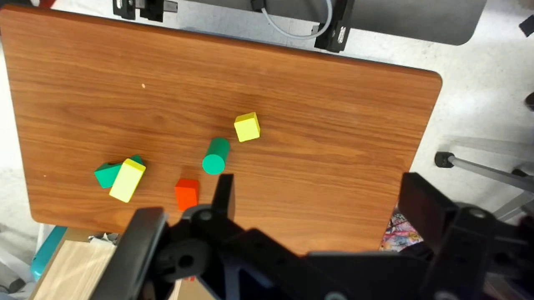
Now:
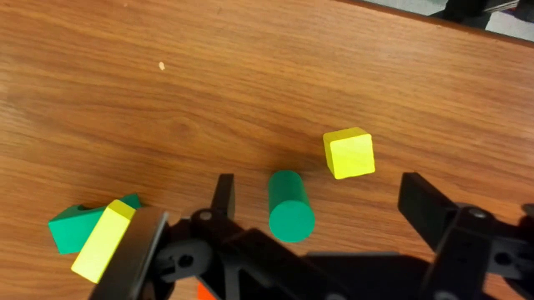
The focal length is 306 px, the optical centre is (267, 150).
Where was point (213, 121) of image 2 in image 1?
[175, 113]
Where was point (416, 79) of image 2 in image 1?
[283, 84]
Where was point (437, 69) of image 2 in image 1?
[293, 78]
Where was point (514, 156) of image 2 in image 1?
[342, 122]
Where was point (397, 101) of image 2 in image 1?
[274, 97]
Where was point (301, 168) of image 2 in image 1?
[227, 136]
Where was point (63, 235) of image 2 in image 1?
[102, 178]
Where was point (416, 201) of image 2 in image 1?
on the gripper
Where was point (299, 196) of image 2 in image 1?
[217, 152]
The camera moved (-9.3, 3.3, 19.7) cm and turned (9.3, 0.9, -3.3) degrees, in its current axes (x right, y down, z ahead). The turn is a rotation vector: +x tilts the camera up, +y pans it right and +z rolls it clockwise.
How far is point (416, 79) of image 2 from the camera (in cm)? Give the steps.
Same point in image 1: (283, 84)
Lens distortion: small
Without the rotation = (283, 84) rotated by (-9.3, -0.9, 3.3) degrees = (280, 136)
Disparity in x = 280 - 416 = -136 px
Pixels from centre = 280 - 267 = 13 px
Depth = (focal length × move right - pixels from centre × move ahead) / disparity = (306 × (-9.3) - 13 × 19.7) / (-136) = (-2845.8 - 256.1) / (-136) = -3101.9 / (-136) = 22.8 cm
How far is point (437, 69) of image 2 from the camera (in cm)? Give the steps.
Same point in image 1: (293, 78)
Lens distortion: small
Without the rotation = (293, 78) rotated by (-9.3, -0.9, 3.3) degrees = (290, 130)
Disparity in x = 290 - 437 = -147 px
Pixels from centre = 290 - 267 = 23 px
Depth = (focal length × move right - pixels from centre × move ahead) / disparity = (306 × (-9.3) - 23 × 19.7) / (-147) = (-2845.8 - 453.1) / (-147) = -3298.9 / (-147) = 22.4 cm
